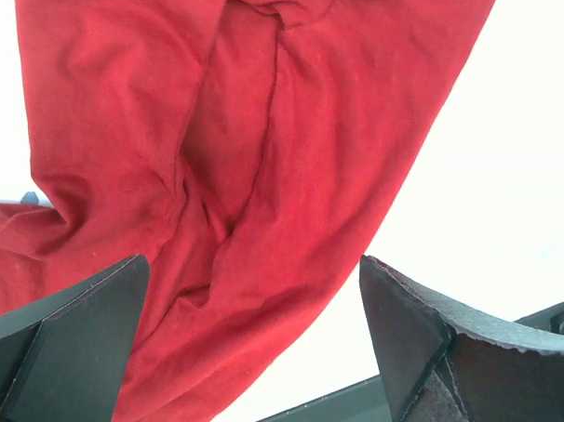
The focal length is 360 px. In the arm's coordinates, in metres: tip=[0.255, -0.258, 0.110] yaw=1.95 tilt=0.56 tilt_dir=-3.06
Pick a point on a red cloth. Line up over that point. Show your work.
Red cloth: pixel (227, 126)
Spot straight below the gripper: (231, 194)
Offset right in the picture ≈ -0.002 m
Offset up in the picture ≈ 0.044 m
Picture right, in the arm's axes = (cos(yaw), sin(yaw)) = (cos(1.95), sin(1.95)) = (-0.370, 0.929)
Picture up, in the arm's axes = (-sin(yaw), cos(yaw)) = (-0.929, -0.370)
Move = offset right · picture right + offset up · picture up = -0.002 · (-0.370, 0.929) + 0.044 · (-0.929, -0.370) = (-0.040, -0.018) m
Goal = tip + move = (0.255, -0.258) + (-0.040, -0.018) = (0.215, -0.276) m
Length of the move = √((-0.040)² + (-0.018)²) = 0.044 m
Already lined up (within 0.02 m)? 0.044 ≥ 0.02, so no
